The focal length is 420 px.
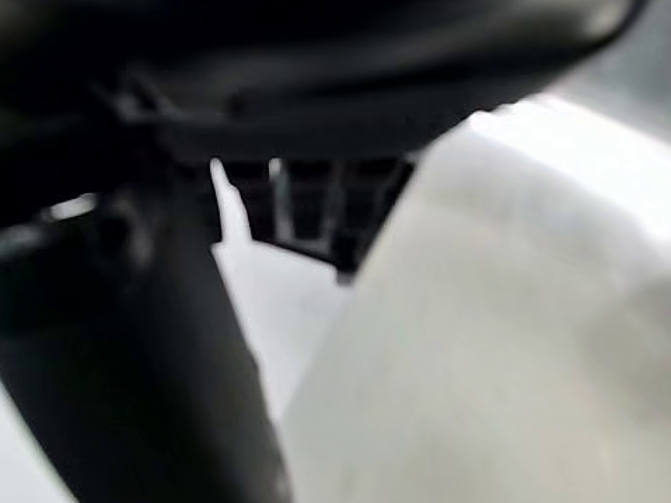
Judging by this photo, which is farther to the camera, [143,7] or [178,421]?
[178,421]

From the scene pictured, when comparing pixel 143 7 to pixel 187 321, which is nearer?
pixel 143 7

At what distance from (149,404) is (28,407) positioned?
0.018 meters

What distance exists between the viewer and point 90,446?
0.208 feet

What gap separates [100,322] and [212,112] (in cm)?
3.5

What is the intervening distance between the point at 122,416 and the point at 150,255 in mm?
25

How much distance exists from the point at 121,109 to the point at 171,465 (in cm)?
5.8

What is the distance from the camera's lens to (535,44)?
5.2 cm

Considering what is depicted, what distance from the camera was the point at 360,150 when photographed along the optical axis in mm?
76

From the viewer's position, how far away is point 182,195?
7.2cm

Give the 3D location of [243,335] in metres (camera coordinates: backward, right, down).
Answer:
(-0.099, -0.022, 0.020)

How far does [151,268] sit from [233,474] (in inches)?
1.78

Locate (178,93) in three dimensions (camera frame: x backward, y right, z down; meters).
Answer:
(-0.059, -0.023, -0.023)

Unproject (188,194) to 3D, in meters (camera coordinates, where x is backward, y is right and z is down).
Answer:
(-0.074, -0.027, -0.010)

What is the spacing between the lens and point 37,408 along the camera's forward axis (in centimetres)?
6.1

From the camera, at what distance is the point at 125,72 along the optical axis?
52 mm

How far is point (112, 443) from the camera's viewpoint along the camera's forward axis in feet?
0.210

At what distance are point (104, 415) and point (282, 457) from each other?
0.189 feet

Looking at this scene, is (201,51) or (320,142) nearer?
(201,51)

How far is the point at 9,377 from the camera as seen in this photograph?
2.41 inches

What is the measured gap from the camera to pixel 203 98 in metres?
0.060
